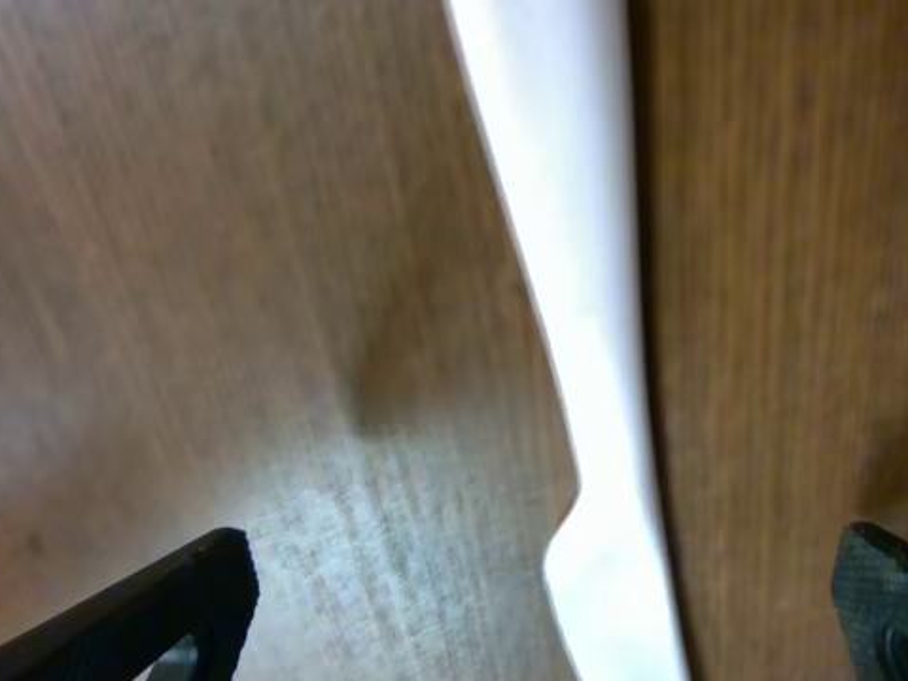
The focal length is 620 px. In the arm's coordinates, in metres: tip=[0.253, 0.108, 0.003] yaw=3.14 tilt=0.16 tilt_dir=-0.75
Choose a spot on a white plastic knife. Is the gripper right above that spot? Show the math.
White plastic knife: at (543, 59)
Going straight down, the gripper lands at: (554, 497)
Offset right in the image ≈ -0.002 m
Offset up in the image ≈ 0.072 m
Image right, in the arm's axes = (cos(yaw), sin(yaw)) = (cos(3.14), sin(3.14)) = (-1.000, 0.002)
Image up, in the arm's axes = (-sin(yaw), cos(yaw)) = (-0.002, -1.000)
Move = offset right × image right + offset up × image up = -0.002 × (-1.000, 0.002) + 0.072 × (-0.002, -1.000) = (0.002, -0.072) m
Target = tip + move = (0.253, 0.108) + (0.002, -0.072) = (0.255, 0.036) m
Distance to move = √(0.002² + (-0.072)²) = 0.072 m
Lined up (within 0.02 m)? 0.072 ≥ 0.02, so no
